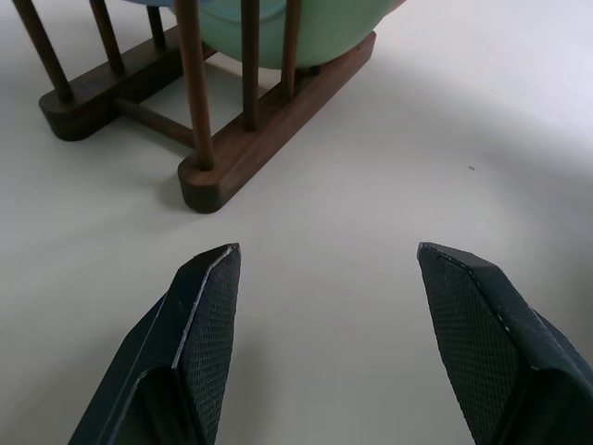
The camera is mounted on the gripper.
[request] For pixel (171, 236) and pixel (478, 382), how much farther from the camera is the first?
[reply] 10.3 centimetres.
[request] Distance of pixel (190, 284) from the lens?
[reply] 7.4 centimetres.
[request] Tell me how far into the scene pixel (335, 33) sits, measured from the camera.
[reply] 19.4 centimetres.
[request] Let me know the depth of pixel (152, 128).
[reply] 20.9 centimetres.
